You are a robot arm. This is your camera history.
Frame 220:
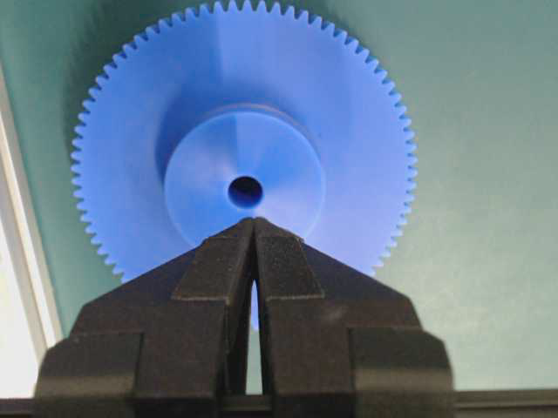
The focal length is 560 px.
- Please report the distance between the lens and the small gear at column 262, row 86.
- Approx. 19.4 cm
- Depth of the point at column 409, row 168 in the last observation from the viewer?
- Approx. 20.7 cm
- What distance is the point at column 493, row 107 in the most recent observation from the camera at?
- Approx. 21.3 cm
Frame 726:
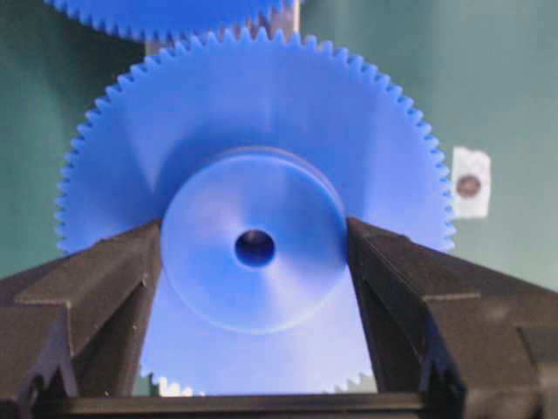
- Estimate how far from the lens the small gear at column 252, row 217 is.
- Approx. 13.6 cm
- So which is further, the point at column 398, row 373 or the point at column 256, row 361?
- The point at column 256, row 361
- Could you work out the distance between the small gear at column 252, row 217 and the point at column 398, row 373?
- Approx. 4.9 cm
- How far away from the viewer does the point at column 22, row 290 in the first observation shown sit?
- Approx. 20.7 cm
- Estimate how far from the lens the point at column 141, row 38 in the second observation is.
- Approx. 20.8 cm
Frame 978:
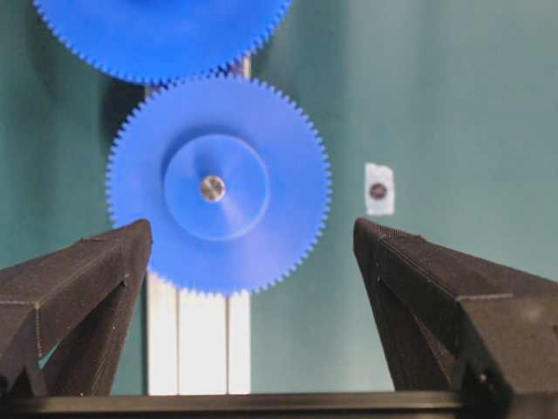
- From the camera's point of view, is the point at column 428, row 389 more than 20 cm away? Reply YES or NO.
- NO
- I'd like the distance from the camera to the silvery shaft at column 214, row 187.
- Approx. 28.0 cm
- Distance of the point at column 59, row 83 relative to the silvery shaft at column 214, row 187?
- Approx. 15.2 cm
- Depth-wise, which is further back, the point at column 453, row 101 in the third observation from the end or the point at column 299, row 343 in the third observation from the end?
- The point at column 453, row 101 in the third observation from the end
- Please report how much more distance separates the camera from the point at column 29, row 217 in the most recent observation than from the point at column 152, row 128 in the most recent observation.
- Approx. 5.9 cm
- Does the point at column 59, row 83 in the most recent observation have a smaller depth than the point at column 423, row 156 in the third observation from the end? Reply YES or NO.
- NO
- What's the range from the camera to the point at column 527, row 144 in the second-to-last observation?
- Approx. 25.7 cm
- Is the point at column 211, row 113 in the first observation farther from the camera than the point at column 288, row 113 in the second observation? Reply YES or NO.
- YES
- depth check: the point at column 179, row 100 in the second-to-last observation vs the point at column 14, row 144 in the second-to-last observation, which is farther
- The point at column 14, row 144 in the second-to-last observation
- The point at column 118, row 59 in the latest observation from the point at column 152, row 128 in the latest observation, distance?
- Approx. 4.6 cm
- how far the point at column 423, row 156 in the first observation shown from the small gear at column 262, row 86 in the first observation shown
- Approx. 7.2 cm
